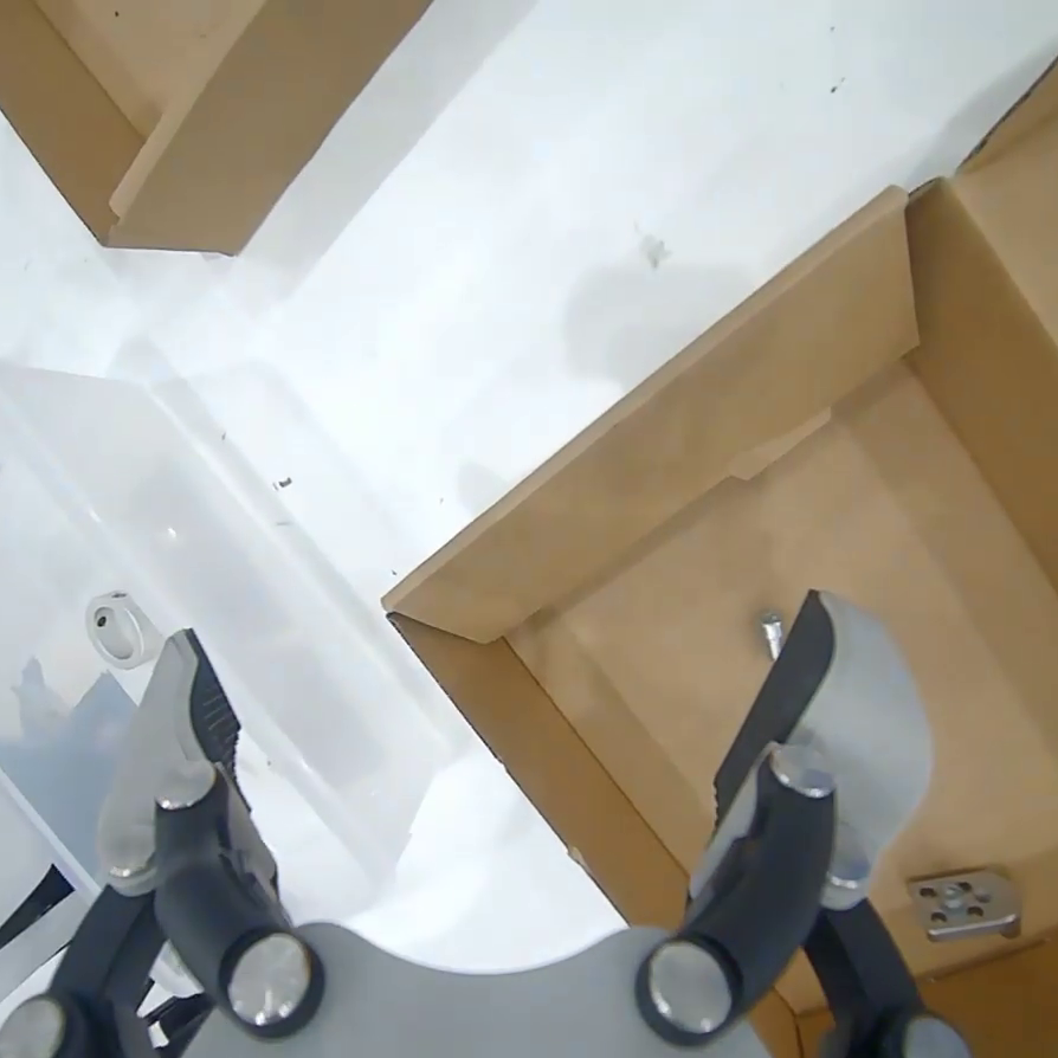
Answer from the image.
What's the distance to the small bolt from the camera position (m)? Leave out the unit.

0.243

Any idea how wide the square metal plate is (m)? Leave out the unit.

0.028

